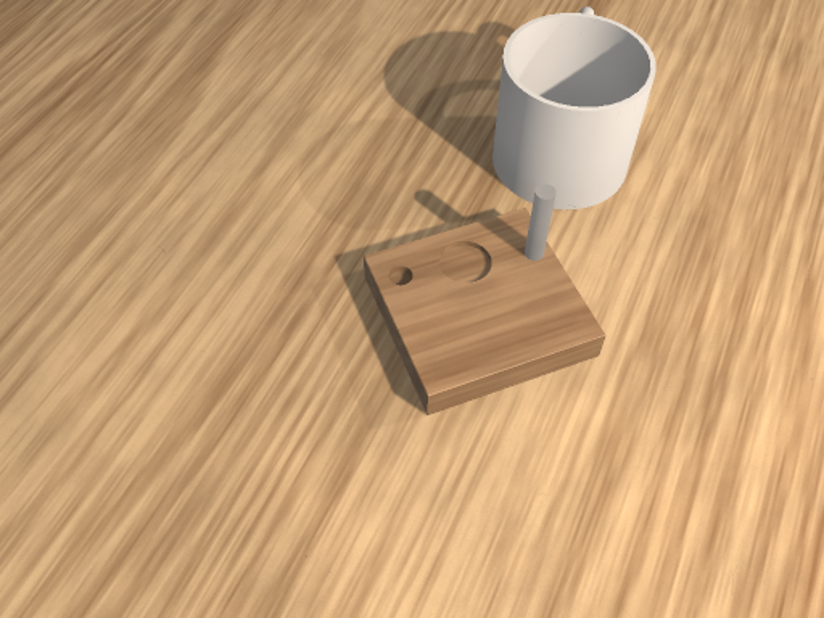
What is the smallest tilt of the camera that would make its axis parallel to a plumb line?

35°.

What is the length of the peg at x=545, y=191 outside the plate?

5 centimeters.

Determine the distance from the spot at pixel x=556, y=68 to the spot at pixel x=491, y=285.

16 centimeters.

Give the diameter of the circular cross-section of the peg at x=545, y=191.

1 centimeter.

